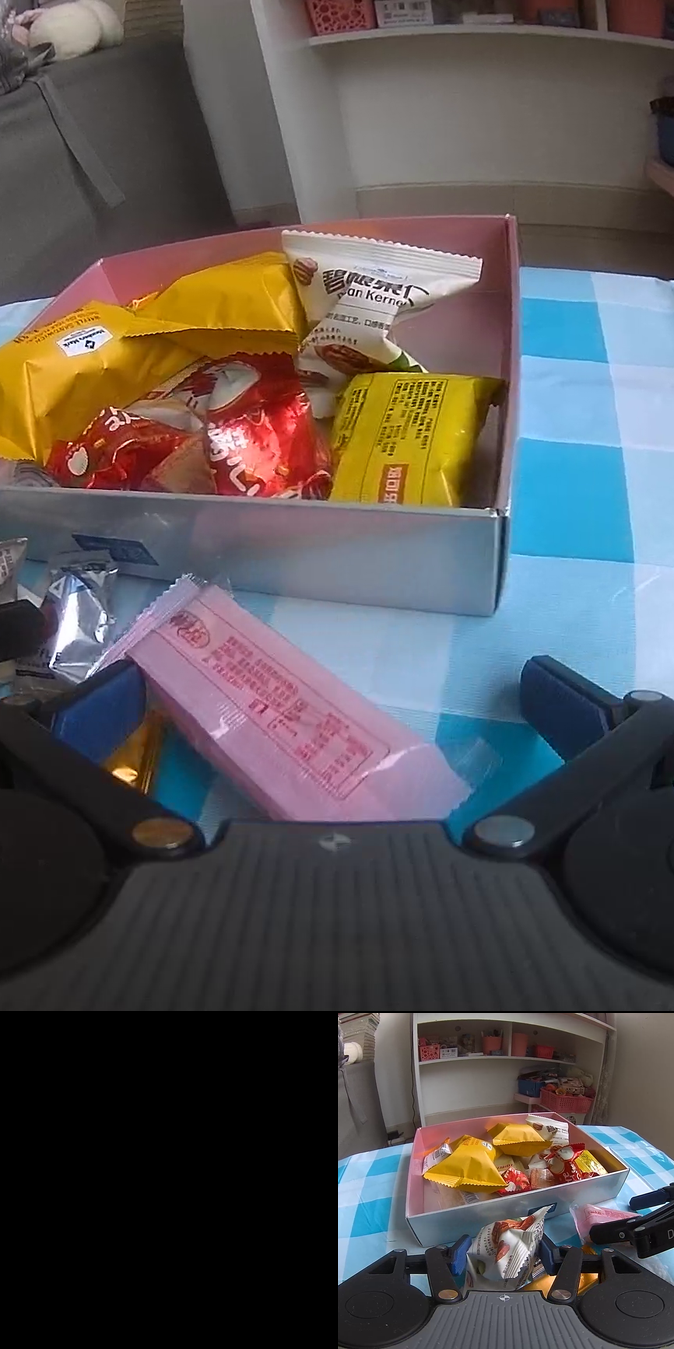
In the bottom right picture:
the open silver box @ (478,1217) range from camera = 16.5cm
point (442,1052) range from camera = 80.3cm
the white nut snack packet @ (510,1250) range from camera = 10.9cm
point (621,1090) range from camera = 88.9cm
